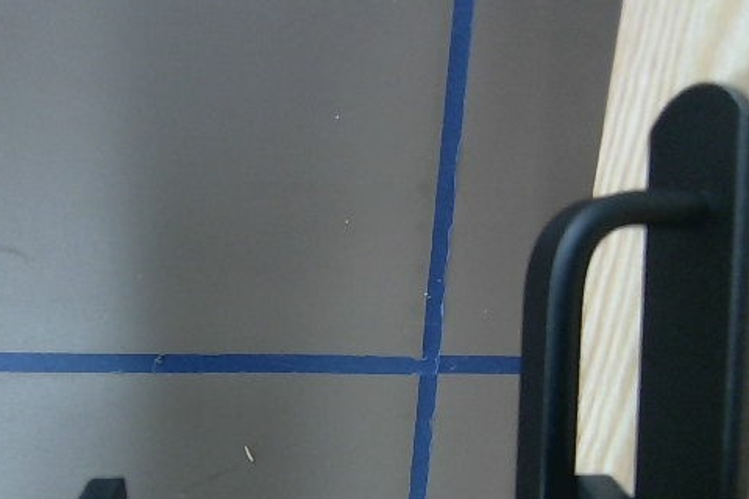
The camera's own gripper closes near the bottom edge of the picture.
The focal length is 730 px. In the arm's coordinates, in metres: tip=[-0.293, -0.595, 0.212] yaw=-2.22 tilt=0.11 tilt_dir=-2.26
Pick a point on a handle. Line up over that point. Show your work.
Handle: at (550, 417)
Spot straight below the gripper: (279, 310)
Offset right in the image ≈ 0.034 m
Offset up in the image ≈ 0.025 m (measured in the arm's xy plane; from this camera angle, the point appears below the landing spot)
Image right, in the arm's axes = (cos(yaw), sin(yaw)) = (cos(-2.22), sin(-2.22)) = (-0.605, -0.797)
Image up, in the arm's axes = (-sin(yaw), cos(yaw)) = (0.797, -0.605)
Move = offset right · image right + offset up · image up = 0.034 · (-0.605, -0.797) + 0.025 · (0.797, -0.605) = (-0.001, -0.042) m
Goal = tip + move = (-0.293, -0.595) + (-0.001, -0.042) = (-0.294, -0.637) m
Length of the move = √((-0.001)² + (-0.042)²) = 0.042 m
Already lined up (within 0.02 m)? 0.042 ≥ 0.02, so no
